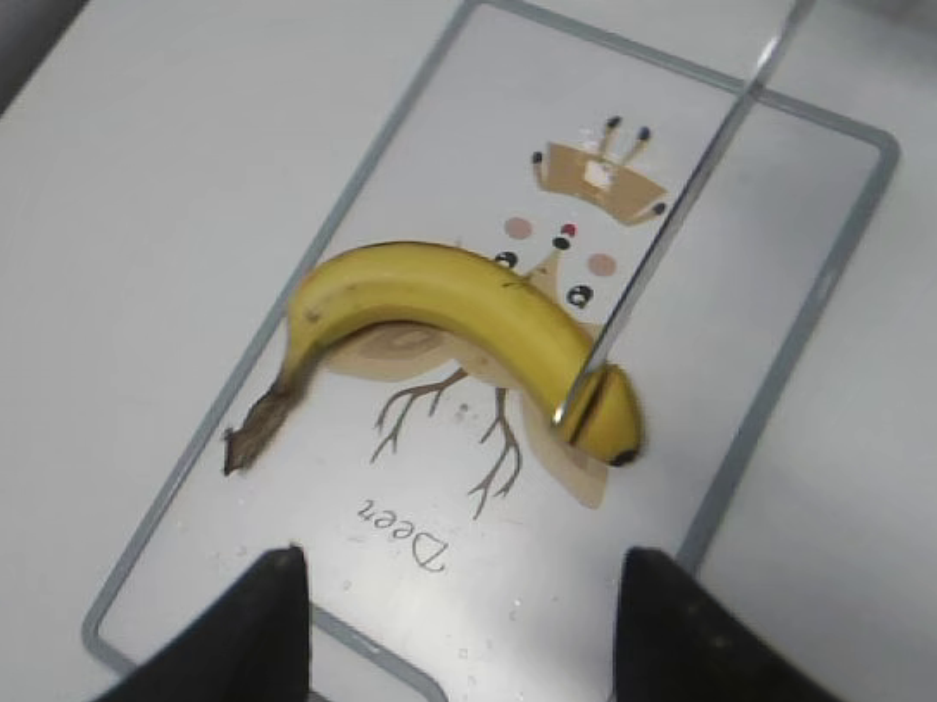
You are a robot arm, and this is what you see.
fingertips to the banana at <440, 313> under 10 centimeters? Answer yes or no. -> No.
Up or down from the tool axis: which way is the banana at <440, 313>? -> Down.
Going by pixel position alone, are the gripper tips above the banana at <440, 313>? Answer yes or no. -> No.
